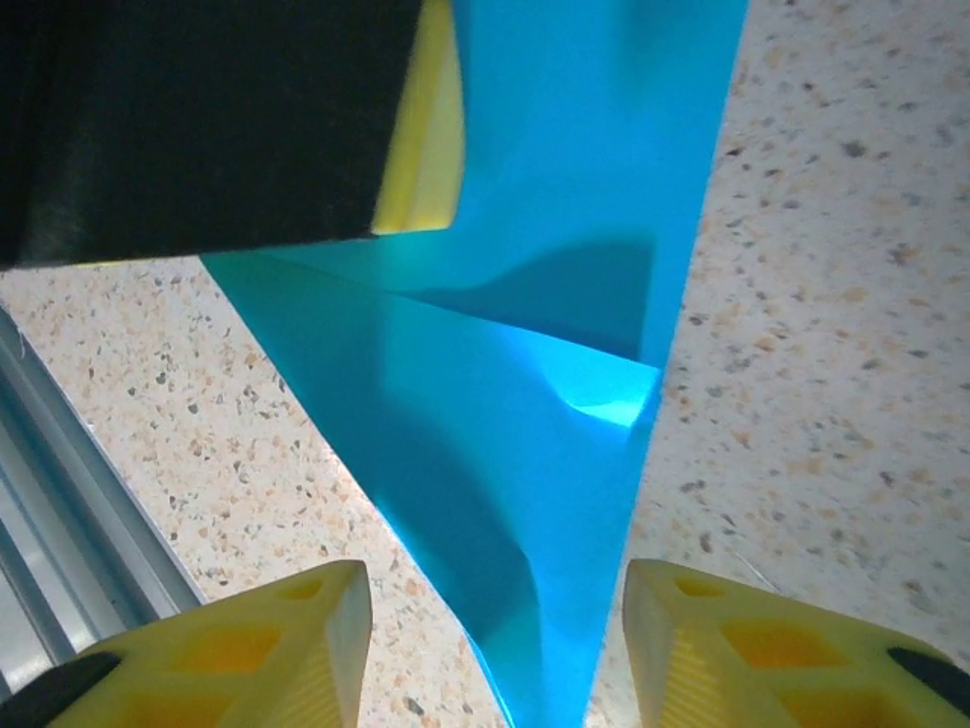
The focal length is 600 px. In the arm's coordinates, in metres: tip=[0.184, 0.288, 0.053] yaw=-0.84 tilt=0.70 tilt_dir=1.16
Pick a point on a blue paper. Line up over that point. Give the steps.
Blue paper: at (476, 363)
Going straight down, the gripper lands at: (559, 553)
Error right in the picture ≈ -0.018 m
Error up in the picture ≈ 0.043 m
Picture right, in the arm's axes = (cos(yaw), sin(yaw)) = (cos(-0.84), sin(-0.84)) = (0.667, -0.745)
Picture up, in the arm's axes = (-sin(yaw), cos(yaw)) = (0.745, 0.667)
Move = error right · picture right + error up · picture up = -0.018 · (0.667, -0.745) + 0.043 · (0.745, 0.667) = (0.020, 0.042) m
New position = tip + move = (0.184, 0.288) + (0.020, 0.042) = (0.204, 0.330) m
Distance to move = √(0.020² + 0.042²) = 0.047 m
Lined up before moving (within 0.02 m)? 0.047 ≥ 0.02, so no
